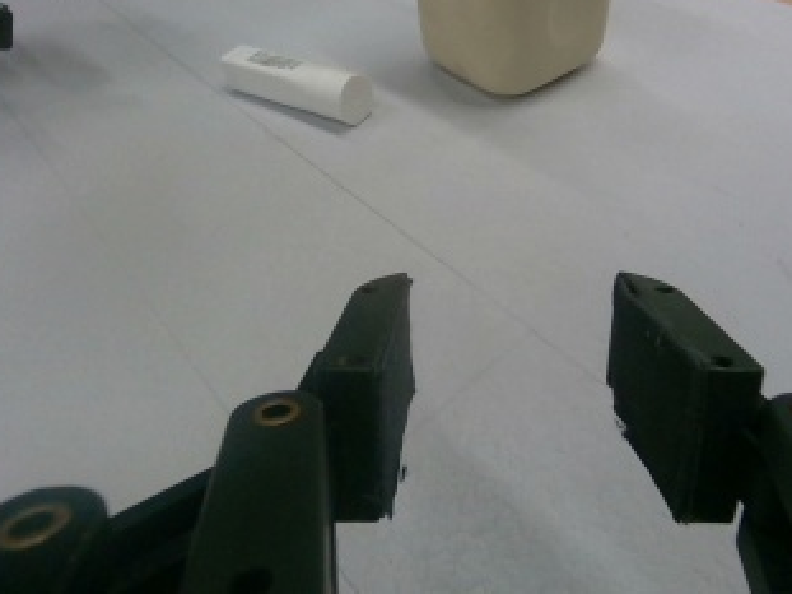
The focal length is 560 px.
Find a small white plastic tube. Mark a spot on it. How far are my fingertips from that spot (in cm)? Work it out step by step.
Where the fingertips would meet: at (506, 319), depth ≈ 11.2 cm
Small white plastic tube: at (319, 90), depth ≈ 26.8 cm
Ahead = object depth − fingertip depth = 26.8 − 11.2 = 15.6 cm
Right of the fingertips ≈ -7.8 cm
Down from the fingertips ≈ -10.2 cm
Total distance = √(ahead² + right² + down²) = √(15.6² + (-7.8)² + (-10.2)²) = 20.2 cm
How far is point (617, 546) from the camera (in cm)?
14.4
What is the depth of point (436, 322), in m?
0.20
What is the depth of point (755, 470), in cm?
7.1
